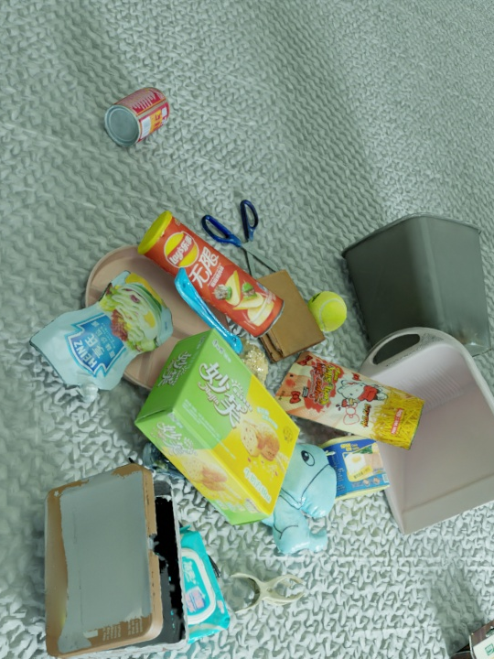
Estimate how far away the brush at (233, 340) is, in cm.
113.8
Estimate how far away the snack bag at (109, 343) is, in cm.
106.2
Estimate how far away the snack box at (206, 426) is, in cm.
108.7
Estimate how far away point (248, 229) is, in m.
1.34
